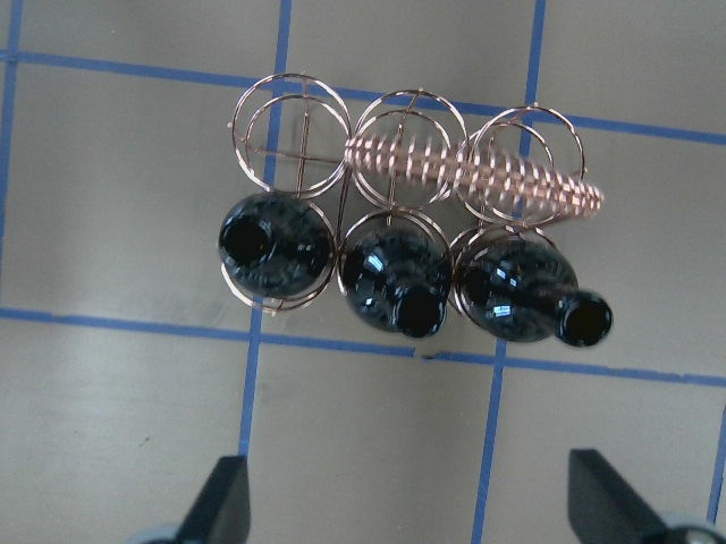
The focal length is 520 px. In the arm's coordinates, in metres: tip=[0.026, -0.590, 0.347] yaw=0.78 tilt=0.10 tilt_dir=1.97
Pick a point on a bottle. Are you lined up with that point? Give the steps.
Bottle: pixel (276, 243)
Where the gripper would land: (367, 331)
Gap right in the image ~ -0.049 m
Gap up in the image ~ 0.073 m
Image right, in the arm's axes = (cos(yaw), sin(yaw)) = (cos(0.78), sin(0.78)) = (0.711, 0.703)
Image up, in the arm's axes = (-sin(yaw), cos(yaw)) = (-0.703, 0.711)
Move = gap right * image right + gap up * image up = -0.049 * (0.711, 0.703) + 0.073 * (-0.703, 0.711) = (-0.086, 0.017) m
New position = tip + move = (0.026, -0.590) + (-0.086, 0.017) = (-0.060, -0.573) m
Distance to move = sqrt((-0.086)**2 + 0.017**2) = 0.088 m
Lined up (within 0.02 m)? 0.088 >= 0.02, so no
